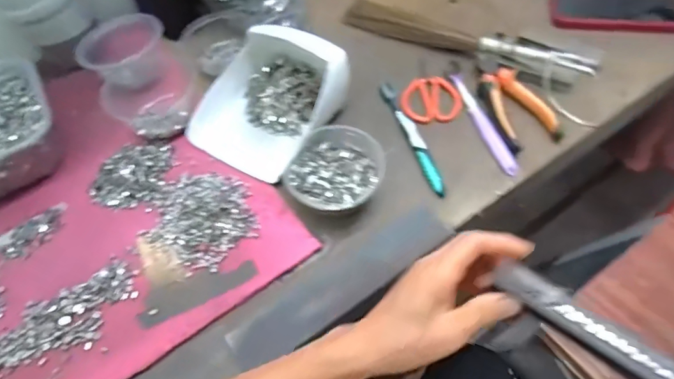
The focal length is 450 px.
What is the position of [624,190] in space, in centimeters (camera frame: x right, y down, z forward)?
(70.1, 0.2, 109.8)

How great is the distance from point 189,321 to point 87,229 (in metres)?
0.17

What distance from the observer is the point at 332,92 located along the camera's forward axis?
1.709 feet

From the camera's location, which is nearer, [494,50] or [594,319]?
[594,319]

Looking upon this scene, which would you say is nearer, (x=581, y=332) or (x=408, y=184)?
(x=581, y=332)

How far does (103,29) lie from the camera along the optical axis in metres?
0.59

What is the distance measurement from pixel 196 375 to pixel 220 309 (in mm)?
63

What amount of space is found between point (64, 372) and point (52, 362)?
0.66 inches

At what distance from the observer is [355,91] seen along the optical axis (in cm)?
57.6

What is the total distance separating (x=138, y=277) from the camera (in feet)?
1.52

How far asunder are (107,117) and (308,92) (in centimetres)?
25.5

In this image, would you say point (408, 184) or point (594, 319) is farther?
point (408, 184)

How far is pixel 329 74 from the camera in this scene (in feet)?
1.67

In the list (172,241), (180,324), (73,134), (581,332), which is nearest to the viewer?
(581,332)

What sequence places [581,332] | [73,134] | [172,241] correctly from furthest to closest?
[73,134] → [172,241] → [581,332]

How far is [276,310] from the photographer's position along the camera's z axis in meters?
0.44

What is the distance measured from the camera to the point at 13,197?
21.05 inches

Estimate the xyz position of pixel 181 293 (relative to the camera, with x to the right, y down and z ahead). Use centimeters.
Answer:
(-15.7, 10.4, 44.8)

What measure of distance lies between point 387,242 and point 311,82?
231mm

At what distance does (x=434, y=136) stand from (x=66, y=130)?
1.440 feet

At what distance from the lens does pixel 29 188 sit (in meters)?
0.54

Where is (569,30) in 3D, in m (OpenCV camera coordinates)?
(0.321, -0.219, 0.623)

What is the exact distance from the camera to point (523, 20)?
647 millimetres
